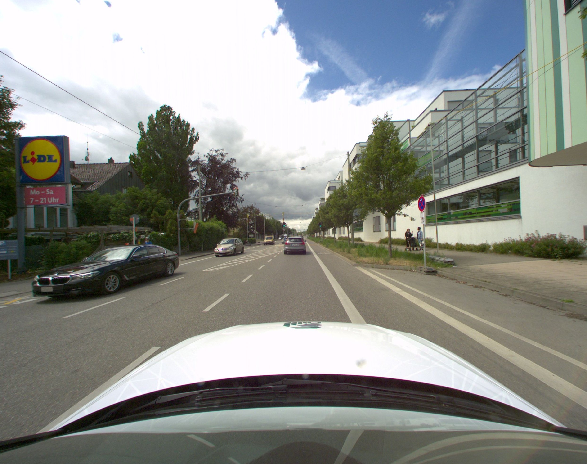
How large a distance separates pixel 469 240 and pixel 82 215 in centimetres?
3267

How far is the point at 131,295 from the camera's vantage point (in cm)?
663

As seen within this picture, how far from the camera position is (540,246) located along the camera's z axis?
876cm

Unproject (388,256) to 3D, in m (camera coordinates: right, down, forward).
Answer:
(4.88, 1.23, 11.58)

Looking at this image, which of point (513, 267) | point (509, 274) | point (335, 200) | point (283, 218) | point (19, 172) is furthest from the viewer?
point (283, 218)

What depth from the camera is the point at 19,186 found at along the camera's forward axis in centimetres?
1269

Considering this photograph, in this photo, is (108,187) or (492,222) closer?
(492,222)

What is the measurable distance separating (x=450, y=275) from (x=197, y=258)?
17.9 m

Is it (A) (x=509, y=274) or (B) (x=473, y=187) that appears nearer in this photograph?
(A) (x=509, y=274)

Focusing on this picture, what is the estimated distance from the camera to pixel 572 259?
27.0 ft

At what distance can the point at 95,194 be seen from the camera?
22.8 m

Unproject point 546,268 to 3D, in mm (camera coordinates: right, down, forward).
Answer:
(8100, 1149, 7113)

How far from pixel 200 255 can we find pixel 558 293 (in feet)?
73.3

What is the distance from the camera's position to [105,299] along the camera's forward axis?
6387mm

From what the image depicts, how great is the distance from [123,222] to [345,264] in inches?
816

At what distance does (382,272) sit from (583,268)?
5800 mm

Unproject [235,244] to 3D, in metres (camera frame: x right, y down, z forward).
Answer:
(-5.36, 1.18, 21.33)

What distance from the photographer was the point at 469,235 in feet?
50.2

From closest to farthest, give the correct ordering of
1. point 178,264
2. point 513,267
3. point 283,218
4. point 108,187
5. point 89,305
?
point 89,305 < point 513,267 < point 178,264 < point 108,187 < point 283,218

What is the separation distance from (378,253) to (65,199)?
1727 centimetres

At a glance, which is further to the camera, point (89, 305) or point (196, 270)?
point (196, 270)

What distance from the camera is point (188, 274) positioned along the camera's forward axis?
10.1m

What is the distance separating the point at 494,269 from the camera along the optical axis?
7568 mm
